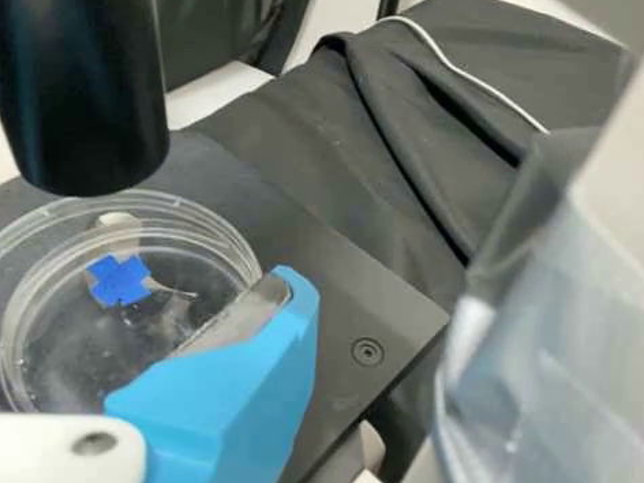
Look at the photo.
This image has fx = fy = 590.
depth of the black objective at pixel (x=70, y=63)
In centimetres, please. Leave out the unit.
14.1

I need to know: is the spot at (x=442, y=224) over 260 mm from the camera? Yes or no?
Yes.

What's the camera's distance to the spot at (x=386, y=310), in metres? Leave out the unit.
0.249

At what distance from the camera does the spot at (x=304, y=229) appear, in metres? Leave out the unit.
0.275

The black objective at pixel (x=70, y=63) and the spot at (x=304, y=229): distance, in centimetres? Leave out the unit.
14.9

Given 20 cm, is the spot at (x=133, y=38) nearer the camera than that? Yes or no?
Yes.

